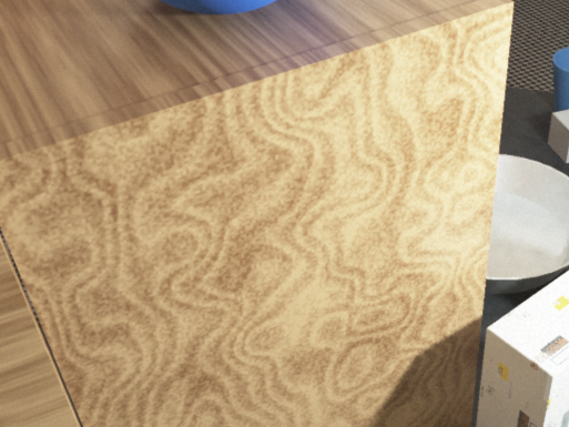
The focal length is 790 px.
Which is closer to where the photo was taken from, the spot at pixel (524, 268) or the spot at pixel (23, 21)? -> The spot at pixel (23, 21)
what depth is the spot at pixel (213, 87) at -> ~42.2 cm
camera to the box located at (568, 375) distance pls -> ~56.2 cm
